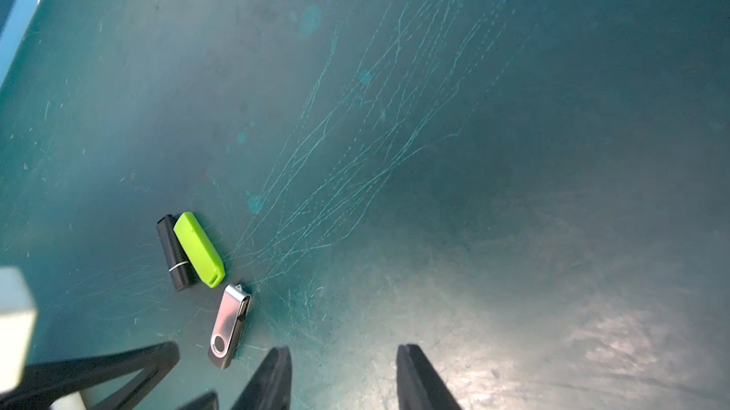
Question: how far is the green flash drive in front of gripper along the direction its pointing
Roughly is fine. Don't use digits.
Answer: twelve centimetres

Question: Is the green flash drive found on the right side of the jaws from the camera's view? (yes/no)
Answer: no

